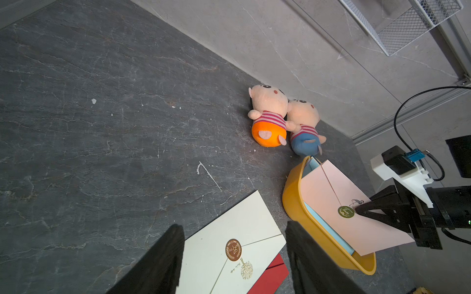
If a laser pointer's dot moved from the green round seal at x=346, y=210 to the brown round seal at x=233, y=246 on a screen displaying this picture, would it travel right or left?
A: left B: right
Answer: A
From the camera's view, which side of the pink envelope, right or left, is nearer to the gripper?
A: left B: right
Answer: A
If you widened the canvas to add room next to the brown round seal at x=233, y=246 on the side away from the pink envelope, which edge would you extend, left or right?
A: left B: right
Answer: A
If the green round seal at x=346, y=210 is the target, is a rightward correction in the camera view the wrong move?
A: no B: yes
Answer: A
